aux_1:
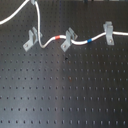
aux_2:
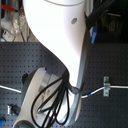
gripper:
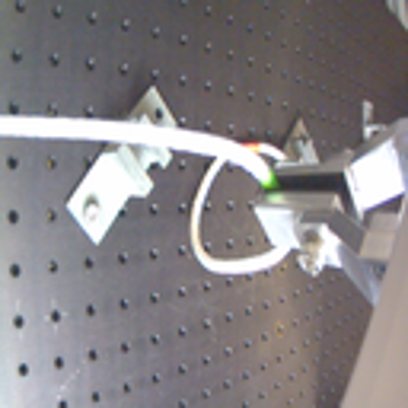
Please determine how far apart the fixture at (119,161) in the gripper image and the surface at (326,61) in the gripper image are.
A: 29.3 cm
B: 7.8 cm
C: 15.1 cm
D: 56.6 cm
A
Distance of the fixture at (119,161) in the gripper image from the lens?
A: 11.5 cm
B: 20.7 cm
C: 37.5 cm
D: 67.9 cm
B
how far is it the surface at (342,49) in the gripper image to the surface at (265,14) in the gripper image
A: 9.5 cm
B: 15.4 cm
B
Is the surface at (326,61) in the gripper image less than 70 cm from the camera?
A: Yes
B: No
A
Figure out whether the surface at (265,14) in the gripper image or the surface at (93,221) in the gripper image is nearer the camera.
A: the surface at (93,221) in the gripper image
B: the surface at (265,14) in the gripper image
A
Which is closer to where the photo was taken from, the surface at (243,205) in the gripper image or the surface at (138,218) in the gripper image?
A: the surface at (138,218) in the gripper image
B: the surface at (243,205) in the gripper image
A
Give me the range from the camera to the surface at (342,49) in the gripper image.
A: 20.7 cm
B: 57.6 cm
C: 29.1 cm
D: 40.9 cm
D
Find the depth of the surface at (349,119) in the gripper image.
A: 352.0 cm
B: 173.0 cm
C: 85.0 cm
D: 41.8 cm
D
